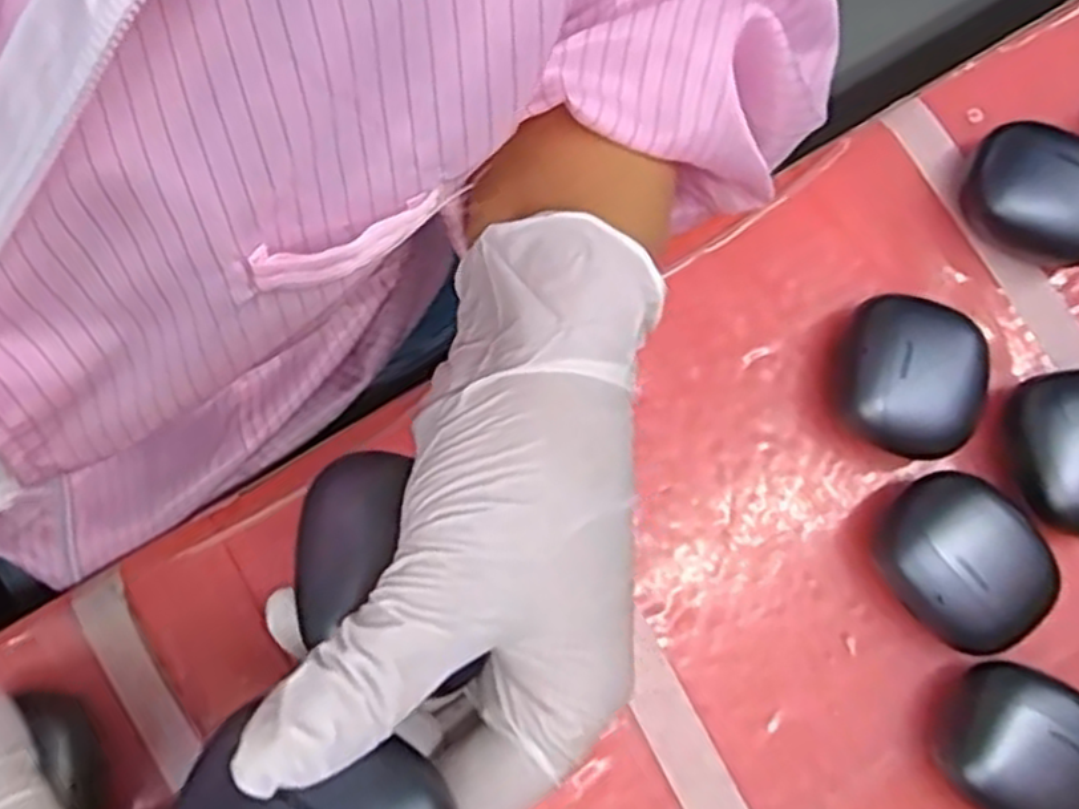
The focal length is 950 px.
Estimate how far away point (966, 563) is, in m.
0.31
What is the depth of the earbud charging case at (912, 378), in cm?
34.6
